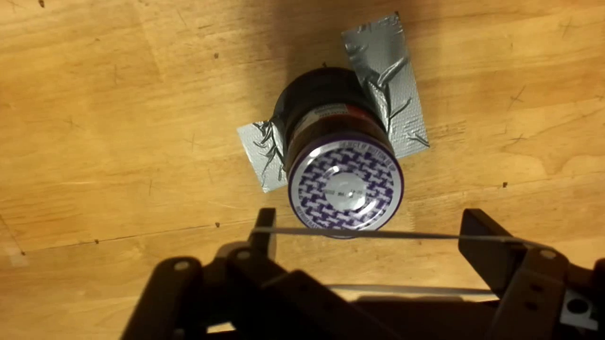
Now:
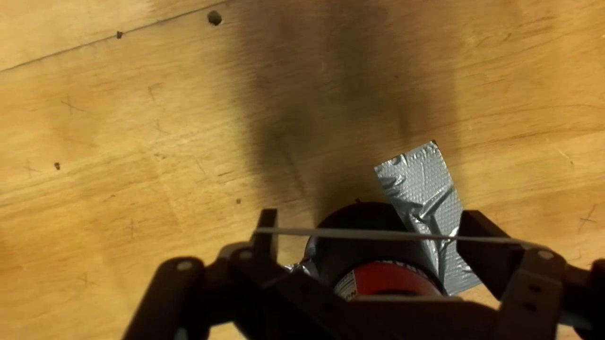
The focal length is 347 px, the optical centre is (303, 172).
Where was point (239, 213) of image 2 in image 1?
[217, 68]
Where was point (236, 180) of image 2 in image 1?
[215, 34]
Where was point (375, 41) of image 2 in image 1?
out of view
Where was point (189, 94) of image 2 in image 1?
out of view
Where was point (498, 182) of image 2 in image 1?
[447, 58]
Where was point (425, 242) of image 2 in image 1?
[379, 106]
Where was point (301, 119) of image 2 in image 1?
out of view
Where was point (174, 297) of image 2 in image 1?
on the gripper
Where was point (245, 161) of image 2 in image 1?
[224, 15]
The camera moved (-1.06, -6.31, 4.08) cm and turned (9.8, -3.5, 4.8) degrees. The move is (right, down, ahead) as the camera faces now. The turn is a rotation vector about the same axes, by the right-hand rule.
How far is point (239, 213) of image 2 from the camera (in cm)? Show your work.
Match in image 1: (217, 68)
Lens distortion: small
Without the rotation = (217, 68) rotated by (-9.8, 3.5, -4.8) degrees = (236, 137)
Disparity in y = 137 − 213 = -76 px
Pixels from centre = 137 − 172 = -35 px
Depth = (focal length × move down − pixels from centre × move ahead) / disparity = (347 × (-6.31) − (-35) × 4.08) / (-76) = (-2189.57 − (-142.8)) / (-76) = -2046.77 / (-76) = 26.9 cm
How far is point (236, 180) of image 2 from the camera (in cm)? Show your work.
Match in image 1: (215, 34)
Lens distortion: small
Without the rotation = (215, 34) rotated by (-9.8, 3.5, -4.8) degrees = (233, 107)
Disparity in y = 107 − 180 = -73 px
Pixels from centre = 107 − 172 = -65 px
Depth = (focal length × move down − pixels from centre × move ahead) / disparity = (347 × (-6.31) − (-65) × 4.08) / (-73) = (-2189.57 − (-265.2)) / (-73) = -1924.37 / (-73) = 26.4 cm
